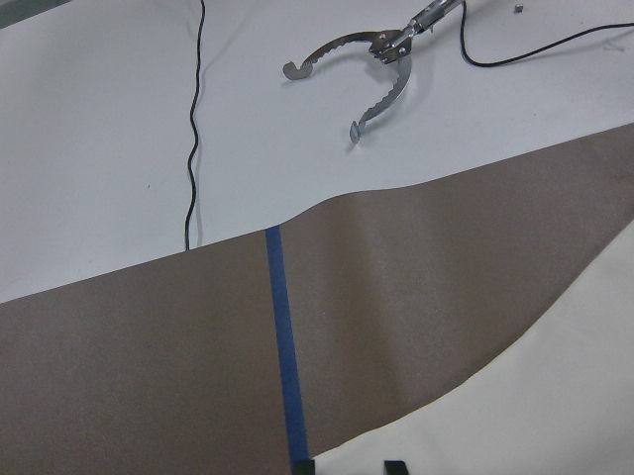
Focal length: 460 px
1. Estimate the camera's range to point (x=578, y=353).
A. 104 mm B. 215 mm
B
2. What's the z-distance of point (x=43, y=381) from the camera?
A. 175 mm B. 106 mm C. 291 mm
C
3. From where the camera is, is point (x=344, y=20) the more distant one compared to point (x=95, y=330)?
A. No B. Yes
B
